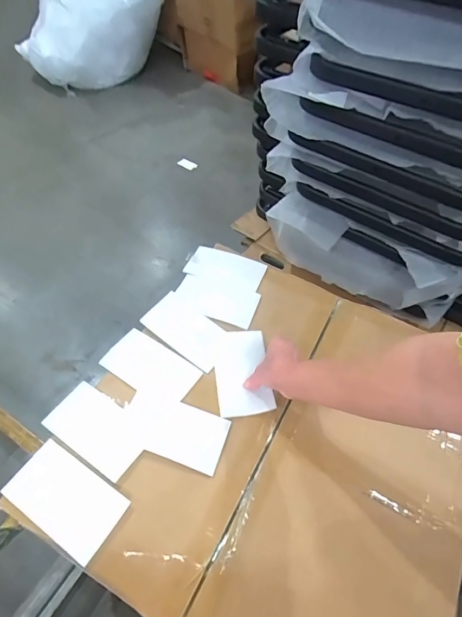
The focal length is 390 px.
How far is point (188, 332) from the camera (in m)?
0.63
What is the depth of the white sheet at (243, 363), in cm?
61.0
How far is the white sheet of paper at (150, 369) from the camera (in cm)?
59.0
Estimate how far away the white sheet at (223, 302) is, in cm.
67.9
